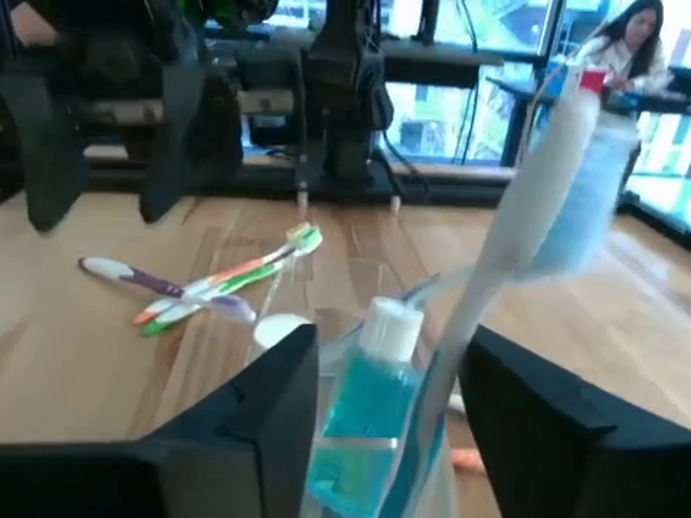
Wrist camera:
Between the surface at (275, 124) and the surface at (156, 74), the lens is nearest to the surface at (156, 74).
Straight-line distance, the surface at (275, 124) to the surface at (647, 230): 501 millimeters.
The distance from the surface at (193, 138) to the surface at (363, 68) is 306 millimeters.
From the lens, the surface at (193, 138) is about 219 millimeters away.
